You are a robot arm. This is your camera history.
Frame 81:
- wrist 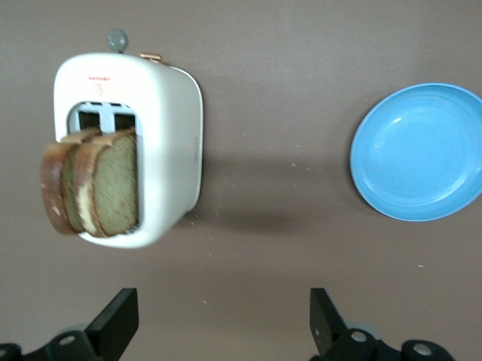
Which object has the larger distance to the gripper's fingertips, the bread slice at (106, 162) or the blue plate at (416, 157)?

blue plate

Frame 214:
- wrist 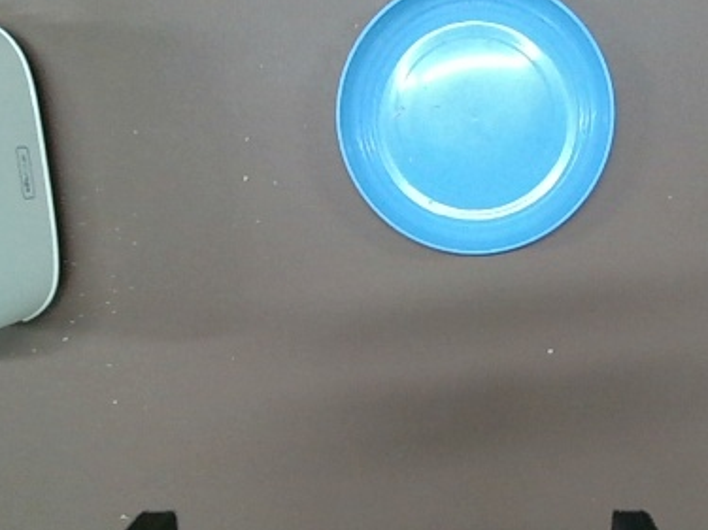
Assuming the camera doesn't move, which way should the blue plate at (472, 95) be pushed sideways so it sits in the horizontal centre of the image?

left

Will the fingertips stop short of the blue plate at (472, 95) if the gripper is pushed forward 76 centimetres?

no

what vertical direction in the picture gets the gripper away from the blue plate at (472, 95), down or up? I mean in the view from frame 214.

down

